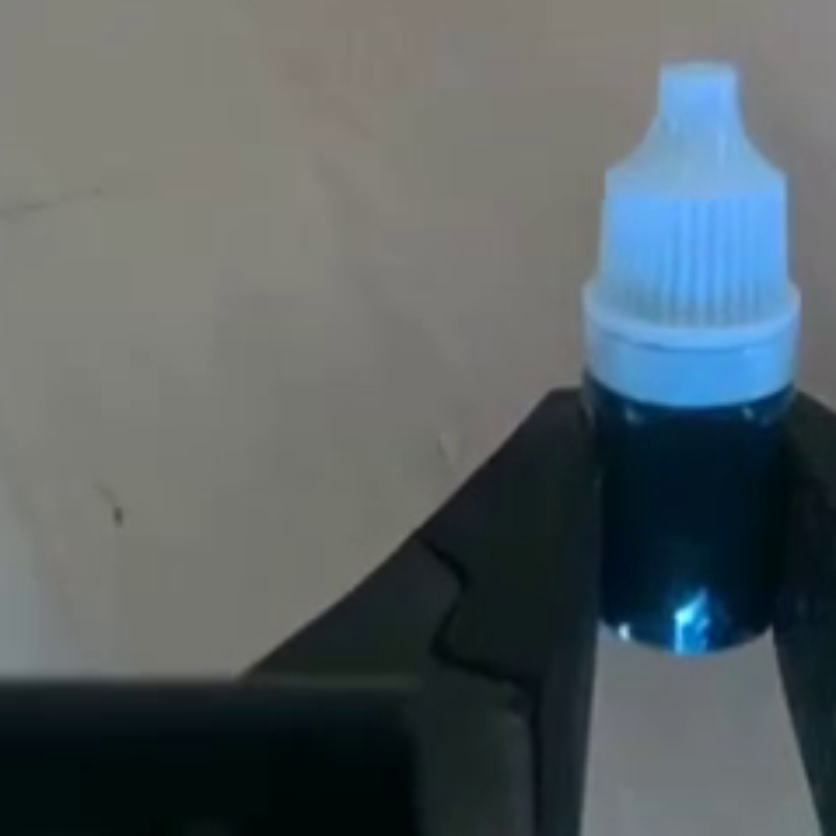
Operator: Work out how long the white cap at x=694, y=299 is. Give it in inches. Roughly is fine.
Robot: 1 in
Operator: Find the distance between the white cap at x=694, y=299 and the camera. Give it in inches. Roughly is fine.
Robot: 3 in
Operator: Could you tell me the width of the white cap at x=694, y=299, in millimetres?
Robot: 15 mm
